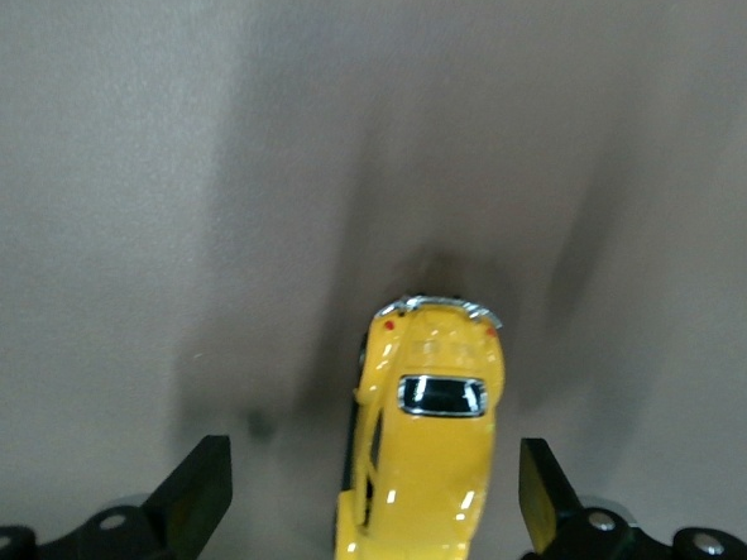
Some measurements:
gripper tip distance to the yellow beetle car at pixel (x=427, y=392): 1.7 in
